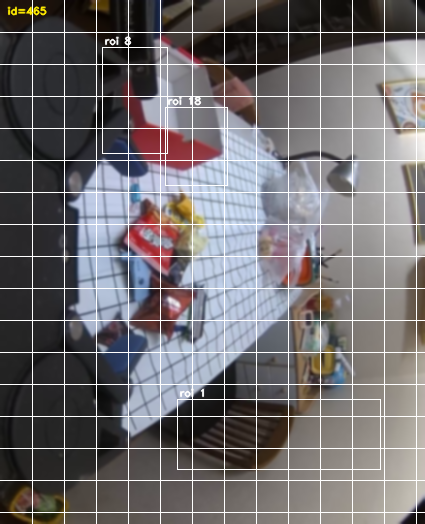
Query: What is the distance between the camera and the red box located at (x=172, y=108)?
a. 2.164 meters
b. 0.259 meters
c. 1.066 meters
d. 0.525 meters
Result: d
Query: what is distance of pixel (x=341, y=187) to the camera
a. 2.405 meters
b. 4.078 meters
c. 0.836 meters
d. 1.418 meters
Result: c
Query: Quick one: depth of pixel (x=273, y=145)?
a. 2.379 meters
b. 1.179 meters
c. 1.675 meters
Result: b
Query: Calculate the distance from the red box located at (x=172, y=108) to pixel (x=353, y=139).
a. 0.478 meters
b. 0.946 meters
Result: b
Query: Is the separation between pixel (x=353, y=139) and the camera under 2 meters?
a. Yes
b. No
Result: a
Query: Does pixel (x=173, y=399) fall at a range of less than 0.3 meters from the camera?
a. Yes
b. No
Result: b
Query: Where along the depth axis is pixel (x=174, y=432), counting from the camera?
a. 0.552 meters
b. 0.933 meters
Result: b
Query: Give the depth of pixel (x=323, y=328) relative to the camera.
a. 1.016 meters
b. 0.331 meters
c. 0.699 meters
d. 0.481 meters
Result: a
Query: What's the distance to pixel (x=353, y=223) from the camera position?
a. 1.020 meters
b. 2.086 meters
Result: a
